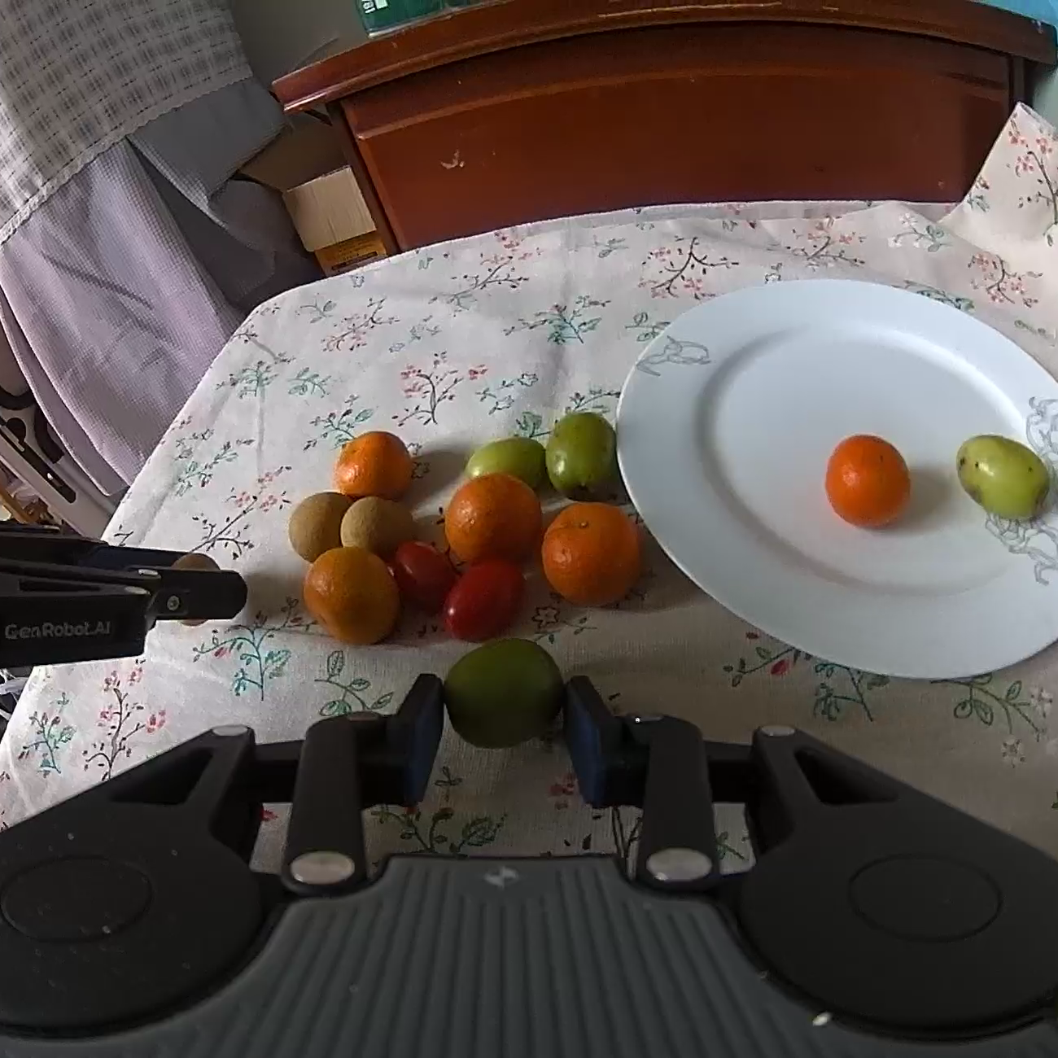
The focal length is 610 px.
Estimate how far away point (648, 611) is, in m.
0.186
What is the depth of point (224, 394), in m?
0.361
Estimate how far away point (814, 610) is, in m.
0.158
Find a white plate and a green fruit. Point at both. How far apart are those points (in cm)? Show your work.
White plate: at (736, 409), depth ~ 22.3 cm
Green fruit: at (505, 688), depth ~ 13.8 cm
Difference across the image ~ 12.7 cm
Depth difference = 22.3 - 13.8 = 8.5 cm
Total distance = sqrt(difference across the image**2 + depth difference**2) = sqrt(12.7**2 + 8.5**2) = 15.3 cm
